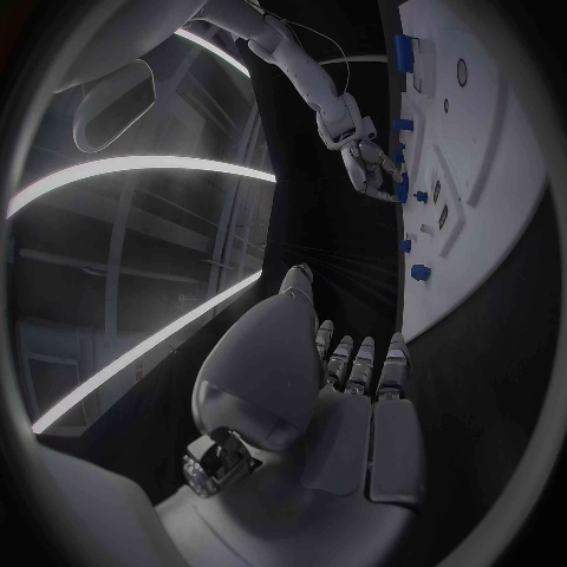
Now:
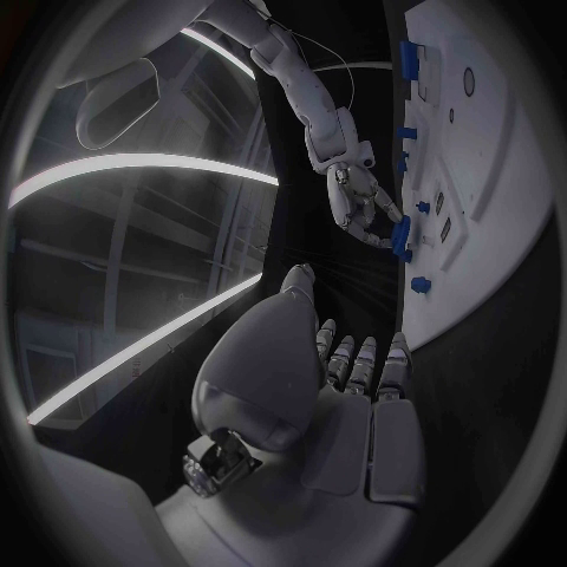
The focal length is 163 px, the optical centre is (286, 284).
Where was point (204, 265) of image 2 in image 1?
[204, 265]
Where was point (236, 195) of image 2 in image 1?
[234, 193]
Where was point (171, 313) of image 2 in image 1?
[172, 315]
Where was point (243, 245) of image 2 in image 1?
[242, 243]
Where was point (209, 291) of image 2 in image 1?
[209, 291]
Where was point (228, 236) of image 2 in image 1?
[227, 235]
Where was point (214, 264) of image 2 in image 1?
[213, 263]
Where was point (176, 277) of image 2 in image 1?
[176, 278]
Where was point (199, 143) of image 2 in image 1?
[195, 143]
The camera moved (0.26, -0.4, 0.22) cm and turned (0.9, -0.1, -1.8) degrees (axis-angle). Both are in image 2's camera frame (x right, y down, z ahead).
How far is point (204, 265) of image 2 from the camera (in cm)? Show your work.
In image 1: (204, 265)
Lens distortion: too large to triangulate
Depth by eye ~ 226.3 cm
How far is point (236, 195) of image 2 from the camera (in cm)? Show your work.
In image 1: (234, 193)
Lens distortion: too large to triangulate
Depth by eye ~ 246.8 cm
